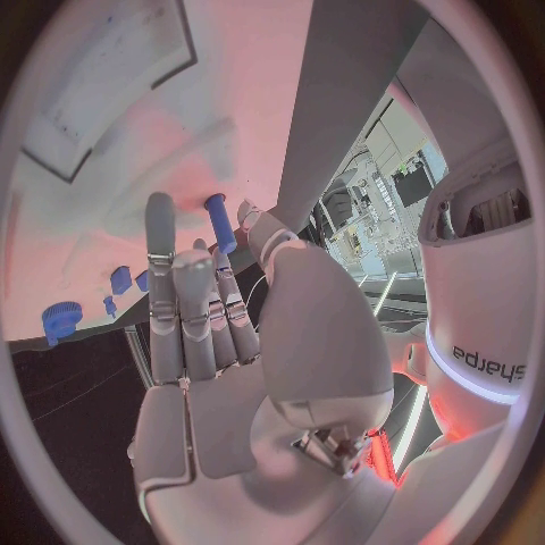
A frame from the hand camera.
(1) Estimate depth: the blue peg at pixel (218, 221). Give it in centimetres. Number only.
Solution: 12.5
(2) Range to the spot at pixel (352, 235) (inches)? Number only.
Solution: 115.2
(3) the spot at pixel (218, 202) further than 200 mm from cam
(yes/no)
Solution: no
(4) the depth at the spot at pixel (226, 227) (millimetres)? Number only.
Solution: 126
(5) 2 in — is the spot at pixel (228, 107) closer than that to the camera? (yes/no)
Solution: no
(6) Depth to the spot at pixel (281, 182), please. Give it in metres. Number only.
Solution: 0.188
